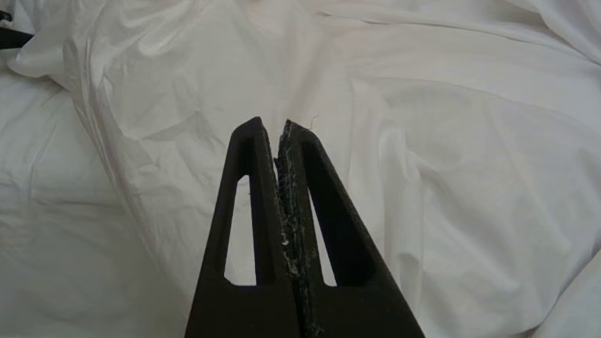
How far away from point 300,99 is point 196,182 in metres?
0.09

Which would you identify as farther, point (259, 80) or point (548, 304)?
point (548, 304)

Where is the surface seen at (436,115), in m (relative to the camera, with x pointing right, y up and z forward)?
(0.092, 0.038, 0.354)

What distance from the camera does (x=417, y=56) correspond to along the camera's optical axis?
0.47m

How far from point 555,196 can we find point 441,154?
0.320ft

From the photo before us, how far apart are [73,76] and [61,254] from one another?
0.594 ft

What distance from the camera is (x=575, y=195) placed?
38.5 cm

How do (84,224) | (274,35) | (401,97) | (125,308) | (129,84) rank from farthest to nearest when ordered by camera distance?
1. (125,308)
2. (84,224)
3. (401,97)
4. (274,35)
5. (129,84)

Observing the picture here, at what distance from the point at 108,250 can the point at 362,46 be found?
0.31 m

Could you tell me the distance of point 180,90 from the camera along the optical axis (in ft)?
0.90

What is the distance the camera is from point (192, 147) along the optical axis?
27.4 centimetres

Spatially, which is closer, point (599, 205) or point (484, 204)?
point (484, 204)

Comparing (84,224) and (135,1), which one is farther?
(84,224)

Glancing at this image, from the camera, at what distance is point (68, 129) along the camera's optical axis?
423 mm

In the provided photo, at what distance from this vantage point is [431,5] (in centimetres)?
57.4

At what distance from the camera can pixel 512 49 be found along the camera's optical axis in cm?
49.5

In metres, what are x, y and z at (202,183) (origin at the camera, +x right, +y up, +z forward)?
(-0.056, -0.008, 0.271)

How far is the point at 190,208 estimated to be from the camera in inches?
10.51

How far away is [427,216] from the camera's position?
31.7 cm

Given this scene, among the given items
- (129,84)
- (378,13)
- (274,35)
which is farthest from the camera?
(378,13)

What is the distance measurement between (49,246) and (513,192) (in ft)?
1.25

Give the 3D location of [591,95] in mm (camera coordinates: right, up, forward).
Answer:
(241, 62, 441)

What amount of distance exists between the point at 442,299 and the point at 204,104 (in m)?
0.18
